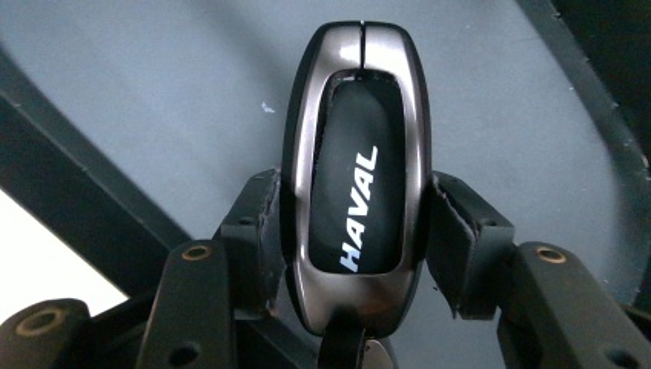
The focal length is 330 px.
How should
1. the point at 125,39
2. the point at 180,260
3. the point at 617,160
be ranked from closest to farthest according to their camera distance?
1. the point at 180,260
2. the point at 125,39
3. the point at 617,160

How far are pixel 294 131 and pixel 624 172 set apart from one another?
131mm

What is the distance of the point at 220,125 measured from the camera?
0.360 ft

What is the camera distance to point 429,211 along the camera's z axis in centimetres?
8.6

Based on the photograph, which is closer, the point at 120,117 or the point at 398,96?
the point at 398,96

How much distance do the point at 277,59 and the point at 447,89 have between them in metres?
0.059

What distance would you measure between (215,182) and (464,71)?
0.307ft

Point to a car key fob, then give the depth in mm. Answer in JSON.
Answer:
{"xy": [356, 177], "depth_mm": 83}

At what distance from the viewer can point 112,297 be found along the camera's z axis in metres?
0.117

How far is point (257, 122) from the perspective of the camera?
11.1cm

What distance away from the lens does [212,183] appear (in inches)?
4.44

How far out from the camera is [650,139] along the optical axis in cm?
12.1

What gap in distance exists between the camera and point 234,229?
0.067 m

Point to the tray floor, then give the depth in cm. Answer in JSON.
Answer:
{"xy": [192, 85], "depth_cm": 10.7}

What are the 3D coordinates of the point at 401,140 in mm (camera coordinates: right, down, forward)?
(18, -10, 80)

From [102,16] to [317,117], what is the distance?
7.8 centimetres

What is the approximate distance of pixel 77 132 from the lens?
4.13 inches

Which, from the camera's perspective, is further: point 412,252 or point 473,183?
point 473,183

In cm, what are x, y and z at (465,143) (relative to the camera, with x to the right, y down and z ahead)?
(5.1, -1.4, 12.0)
